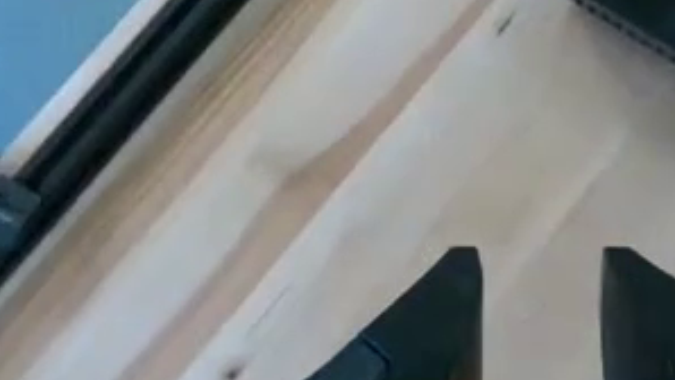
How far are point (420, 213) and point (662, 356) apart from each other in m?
0.255

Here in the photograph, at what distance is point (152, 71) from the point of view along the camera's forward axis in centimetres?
36.4

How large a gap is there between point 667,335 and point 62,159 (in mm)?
335

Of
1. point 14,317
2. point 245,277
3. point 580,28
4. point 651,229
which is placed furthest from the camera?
point 14,317

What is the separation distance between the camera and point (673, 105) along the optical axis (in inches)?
11.93

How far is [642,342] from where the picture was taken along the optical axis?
0.079m

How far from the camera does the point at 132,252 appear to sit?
0.361 m

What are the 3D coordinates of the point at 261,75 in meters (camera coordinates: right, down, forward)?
(-0.034, -0.054, 0.358)

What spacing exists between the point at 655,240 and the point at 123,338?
0.240 metres

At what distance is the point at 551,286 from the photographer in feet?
1.004

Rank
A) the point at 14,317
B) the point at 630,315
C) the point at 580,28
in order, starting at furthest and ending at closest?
the point at 14,317, the point at 580,28, the point at 630,315

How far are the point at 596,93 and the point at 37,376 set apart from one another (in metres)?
0.282

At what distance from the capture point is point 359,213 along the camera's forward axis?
334 mm

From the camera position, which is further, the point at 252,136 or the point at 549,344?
the point at 252,136

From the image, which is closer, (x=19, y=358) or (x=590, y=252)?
(x=590, y=252)

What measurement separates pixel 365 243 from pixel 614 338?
0.801ft

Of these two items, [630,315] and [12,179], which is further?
[12,179]

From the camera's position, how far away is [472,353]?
81 mm

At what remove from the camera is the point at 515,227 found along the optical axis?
31.4cm

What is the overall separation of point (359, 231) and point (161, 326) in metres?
0.098

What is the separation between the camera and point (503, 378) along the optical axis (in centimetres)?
30.6

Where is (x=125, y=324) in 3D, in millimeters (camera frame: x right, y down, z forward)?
(-92, 60, 356)

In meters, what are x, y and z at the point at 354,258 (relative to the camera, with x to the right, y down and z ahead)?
(0.009, 0.030, 0.332)
